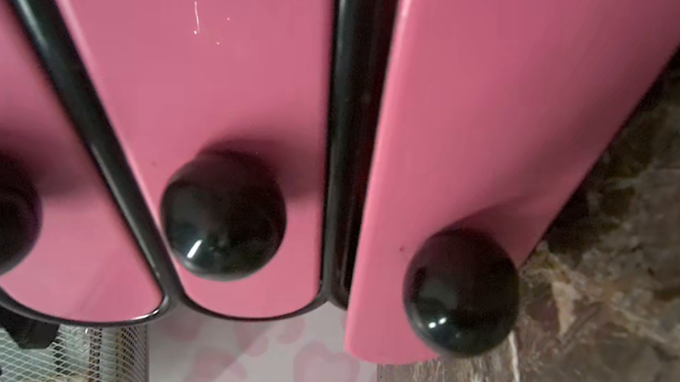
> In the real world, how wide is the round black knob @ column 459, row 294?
The round black knob @ column 459, row 294 is approximately 2.8 centimetres in width.
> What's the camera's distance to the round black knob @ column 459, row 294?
The round black knob @ column 459, row 294 is at a depth of 11.2 centimetres.
